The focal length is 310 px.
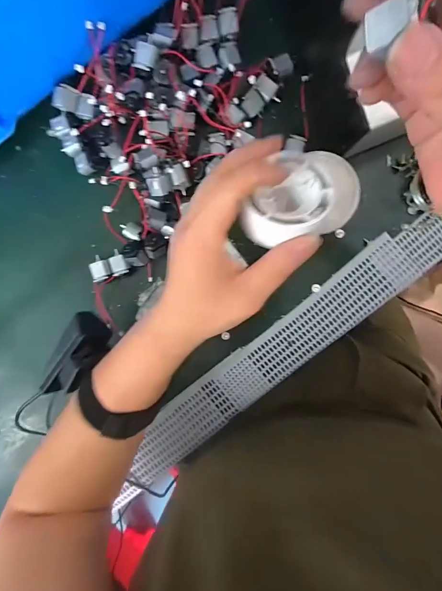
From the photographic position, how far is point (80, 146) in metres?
0.288

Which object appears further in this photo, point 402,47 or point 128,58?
point 128,58

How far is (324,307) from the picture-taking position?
1.029 ft

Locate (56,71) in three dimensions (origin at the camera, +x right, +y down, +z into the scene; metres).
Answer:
(-0.144, -0.197, 0.264)

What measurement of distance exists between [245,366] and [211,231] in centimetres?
19.1

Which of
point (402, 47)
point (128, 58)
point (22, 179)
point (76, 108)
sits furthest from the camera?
point (22, 179)

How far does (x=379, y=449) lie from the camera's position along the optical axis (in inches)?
9.24

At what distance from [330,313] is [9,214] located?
0.351 m

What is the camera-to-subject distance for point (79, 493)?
250 millimetres

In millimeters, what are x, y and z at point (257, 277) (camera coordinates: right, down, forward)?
(21, -10, 177)

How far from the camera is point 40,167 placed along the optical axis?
32.1cm

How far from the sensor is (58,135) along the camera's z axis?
0.959 ft

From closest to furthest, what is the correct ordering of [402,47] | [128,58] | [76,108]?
[402,47] → [128,58] → [76,108]

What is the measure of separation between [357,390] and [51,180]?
0.390m

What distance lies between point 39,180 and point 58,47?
0.128 metres

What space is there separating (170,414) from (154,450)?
0.042 metres

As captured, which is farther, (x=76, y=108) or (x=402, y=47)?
(x=76, y=108)

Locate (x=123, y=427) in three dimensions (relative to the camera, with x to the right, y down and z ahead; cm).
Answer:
(-7.2, 9.8, 23.3)

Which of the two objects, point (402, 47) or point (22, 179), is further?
point (22, 179)

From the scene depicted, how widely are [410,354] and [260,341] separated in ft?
0.700

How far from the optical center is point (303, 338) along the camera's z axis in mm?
317

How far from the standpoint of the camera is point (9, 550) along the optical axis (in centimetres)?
21.9

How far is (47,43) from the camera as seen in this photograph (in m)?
0.236
